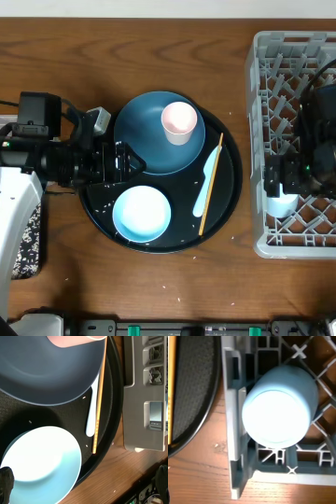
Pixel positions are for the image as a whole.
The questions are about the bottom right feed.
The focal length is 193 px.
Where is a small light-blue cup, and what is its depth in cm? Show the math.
Position in the image: (276, 406)
Edges: (250, 391), (310, 421)
Apparent span = √((310 − 250)² + (421 − 391)²) = 67 px
True span ≈ 5.3 cm
Distance from the camera = focal length × true span / apparent span = 193 × 5.3 / 67 = 15.3 cm
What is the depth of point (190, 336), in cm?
23.3
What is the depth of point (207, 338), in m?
0.232
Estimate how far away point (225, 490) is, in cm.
31.1
